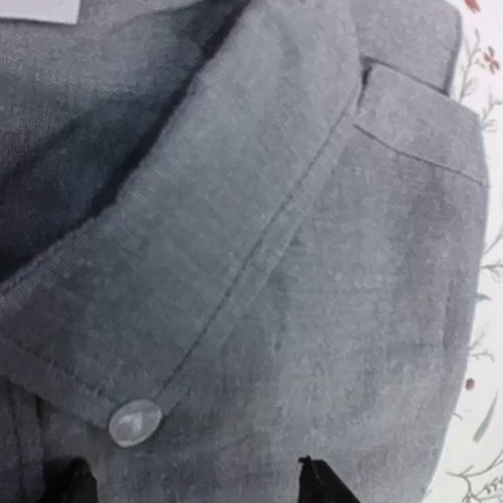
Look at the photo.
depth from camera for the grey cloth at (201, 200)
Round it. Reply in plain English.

The grey cloth sits about 8 centimeters away.

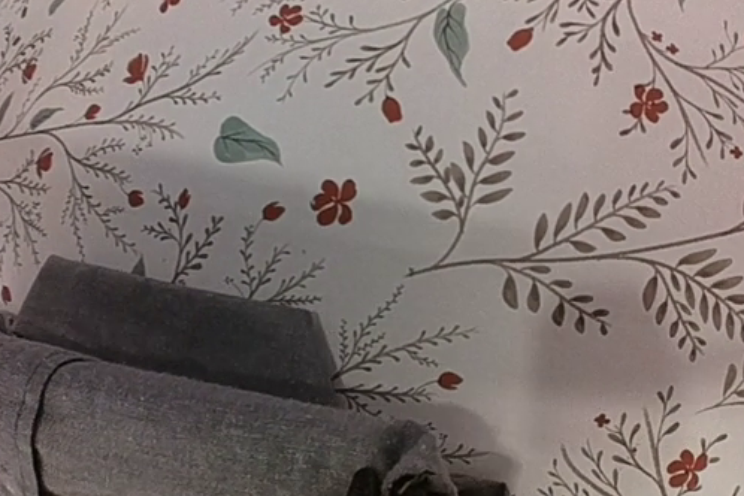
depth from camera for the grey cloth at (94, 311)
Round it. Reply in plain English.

The grey cloth at (94, 311) sits about 19 centimeters away.

